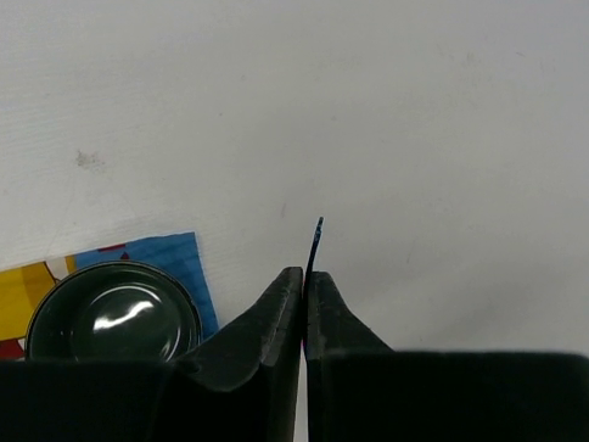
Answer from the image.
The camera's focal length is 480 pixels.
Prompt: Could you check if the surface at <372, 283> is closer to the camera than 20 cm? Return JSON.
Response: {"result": false}

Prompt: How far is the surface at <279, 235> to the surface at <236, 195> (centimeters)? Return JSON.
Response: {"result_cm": 4.7}

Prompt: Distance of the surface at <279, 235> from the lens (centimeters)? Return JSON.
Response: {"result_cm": 38.9}

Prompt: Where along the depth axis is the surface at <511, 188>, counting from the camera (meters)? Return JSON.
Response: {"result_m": 0.457}

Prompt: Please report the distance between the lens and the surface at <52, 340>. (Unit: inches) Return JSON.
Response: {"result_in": 10.9}

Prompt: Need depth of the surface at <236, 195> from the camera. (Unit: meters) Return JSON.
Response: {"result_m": 0.385}

